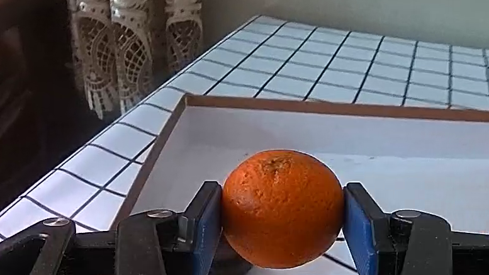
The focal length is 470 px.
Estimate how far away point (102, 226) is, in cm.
28.2
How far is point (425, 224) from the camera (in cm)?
9.6
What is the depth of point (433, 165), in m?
0.350
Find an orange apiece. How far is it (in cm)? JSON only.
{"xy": [282, 207], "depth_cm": 12.9}
